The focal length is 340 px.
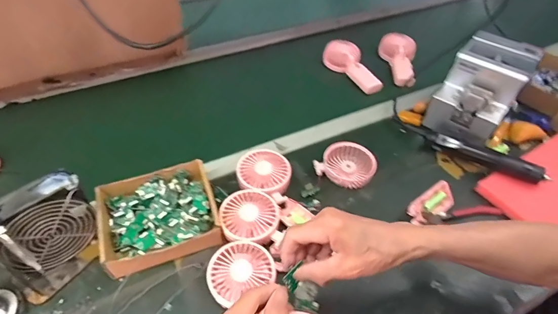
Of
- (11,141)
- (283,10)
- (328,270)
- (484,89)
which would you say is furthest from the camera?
(283,10)

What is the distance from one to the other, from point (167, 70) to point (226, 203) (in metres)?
0.48

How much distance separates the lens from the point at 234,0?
4.049 feet

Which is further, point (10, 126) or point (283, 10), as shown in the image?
point (283, 10)

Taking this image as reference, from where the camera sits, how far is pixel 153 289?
18.27 inches

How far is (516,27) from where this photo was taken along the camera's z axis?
1199mm

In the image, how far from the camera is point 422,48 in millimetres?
1227

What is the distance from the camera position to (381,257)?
32.6 cm

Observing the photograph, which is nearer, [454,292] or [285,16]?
[454,292]

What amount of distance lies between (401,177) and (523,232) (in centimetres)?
24.8

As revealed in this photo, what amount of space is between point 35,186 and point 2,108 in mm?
406

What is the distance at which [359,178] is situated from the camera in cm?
59.1

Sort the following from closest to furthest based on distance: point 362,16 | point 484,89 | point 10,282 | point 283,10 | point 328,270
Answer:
point 328,270, point 10,282, point 484,89, point 362,16, point 283,10

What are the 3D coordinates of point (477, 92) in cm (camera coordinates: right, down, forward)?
(35.6, -11.6, 60.7)

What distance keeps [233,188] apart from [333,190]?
0.17 m

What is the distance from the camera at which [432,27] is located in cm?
113.5

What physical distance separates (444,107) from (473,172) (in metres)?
0.13

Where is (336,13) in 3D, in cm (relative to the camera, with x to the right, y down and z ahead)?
(23.5, -58.5, 137.9)

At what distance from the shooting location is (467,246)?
35.2cm

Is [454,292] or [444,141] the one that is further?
[444,141]

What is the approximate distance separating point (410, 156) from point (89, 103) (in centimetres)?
71.1

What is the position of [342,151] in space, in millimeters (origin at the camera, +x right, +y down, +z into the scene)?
(116, -11, 622)

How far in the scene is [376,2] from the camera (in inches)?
52.19
